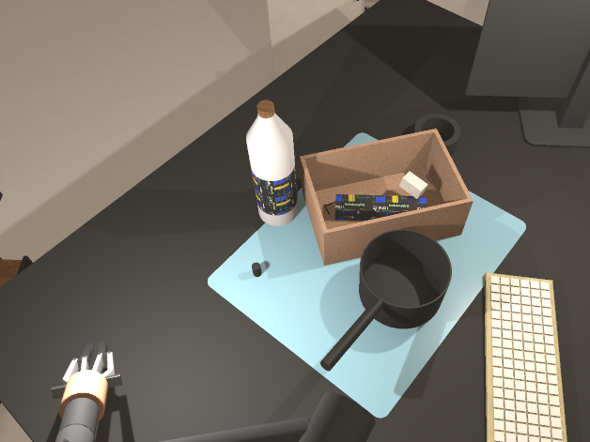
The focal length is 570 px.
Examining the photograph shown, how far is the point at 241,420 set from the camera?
1001 mm

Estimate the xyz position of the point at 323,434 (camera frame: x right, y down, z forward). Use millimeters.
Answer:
(27, 202, 535)

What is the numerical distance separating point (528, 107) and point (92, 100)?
6.467ft

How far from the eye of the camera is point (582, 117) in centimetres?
131.6

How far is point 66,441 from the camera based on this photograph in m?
0.638

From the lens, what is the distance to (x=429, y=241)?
109.4 cm

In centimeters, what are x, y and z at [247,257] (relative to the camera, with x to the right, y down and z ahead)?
(-9.9, 7.7, 119.4)

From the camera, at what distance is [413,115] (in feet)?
4.613

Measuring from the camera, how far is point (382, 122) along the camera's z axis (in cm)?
139.9

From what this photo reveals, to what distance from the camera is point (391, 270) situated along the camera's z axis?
1.154 m

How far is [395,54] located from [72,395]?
118.1cm

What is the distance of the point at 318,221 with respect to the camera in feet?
3.673

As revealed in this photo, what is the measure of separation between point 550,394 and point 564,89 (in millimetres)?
694

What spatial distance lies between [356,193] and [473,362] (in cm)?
44.1

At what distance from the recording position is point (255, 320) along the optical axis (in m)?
1.110

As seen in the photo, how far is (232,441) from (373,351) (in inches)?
21.05

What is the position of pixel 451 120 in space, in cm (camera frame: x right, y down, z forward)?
(36.5, -23.4, 132.5)

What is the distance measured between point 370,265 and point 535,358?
1.153 ft
